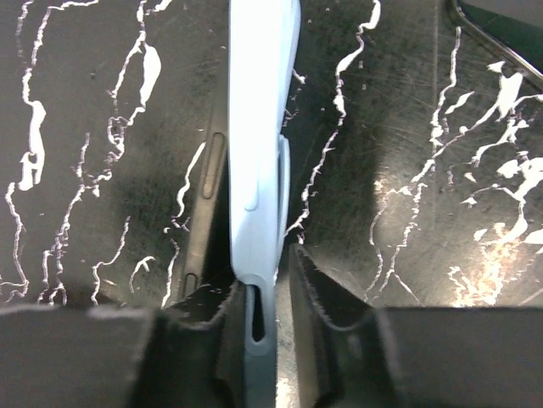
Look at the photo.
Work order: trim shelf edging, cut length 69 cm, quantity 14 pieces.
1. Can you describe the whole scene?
A dark gripper at the bottom of the view is around a long, narrow, pale blue item. Behind it is a black marble-look surface with irregular white veins and a patch of reflected light on the right. Part of another dark object with a shiny rim shows in the top right corner.
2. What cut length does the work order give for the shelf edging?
The cut length given is 69 cm.
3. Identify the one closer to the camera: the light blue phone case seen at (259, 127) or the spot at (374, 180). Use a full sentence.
In this photo, of the light blue phone case seen at (259, 127) and the spot at (374, 180), the one closer to the camera is the light blue phone case seen at (259, 127).
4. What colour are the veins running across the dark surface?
White
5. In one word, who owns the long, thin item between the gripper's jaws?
Unknown; the photo can't show that.
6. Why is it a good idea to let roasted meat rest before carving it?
Resting helps the meat hold on to its juices when it is cut.
